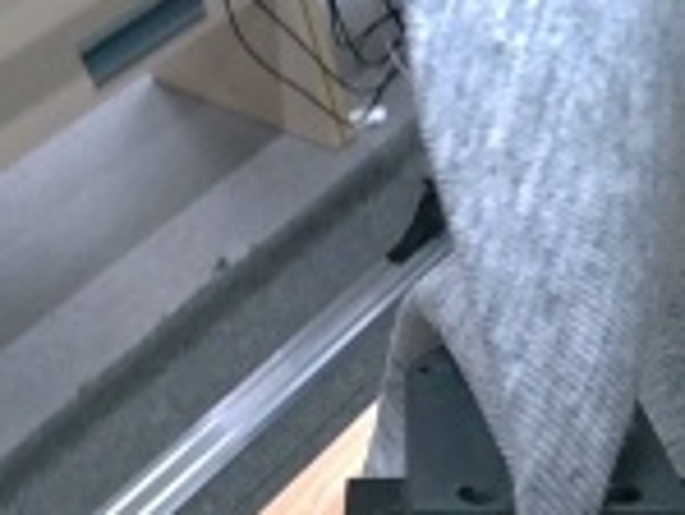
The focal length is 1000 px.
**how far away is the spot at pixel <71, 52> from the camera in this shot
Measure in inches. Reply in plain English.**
The range from the camera to the spot at pixel <71, 52> is 55.8 inches.

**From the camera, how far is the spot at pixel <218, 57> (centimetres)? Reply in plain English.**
The distance from the camera to the spot at pixel <218, 57> is 187.9 centimetres.

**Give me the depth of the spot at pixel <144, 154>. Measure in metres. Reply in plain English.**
The spot at pixel <144, 154> appears at a camera distance of 1.938 metres.

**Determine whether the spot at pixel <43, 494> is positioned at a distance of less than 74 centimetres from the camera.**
no

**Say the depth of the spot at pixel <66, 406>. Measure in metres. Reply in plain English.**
The distance from the camera to the spot at pixel <66, 406> is 1.477 metres.

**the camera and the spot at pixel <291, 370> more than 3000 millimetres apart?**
no

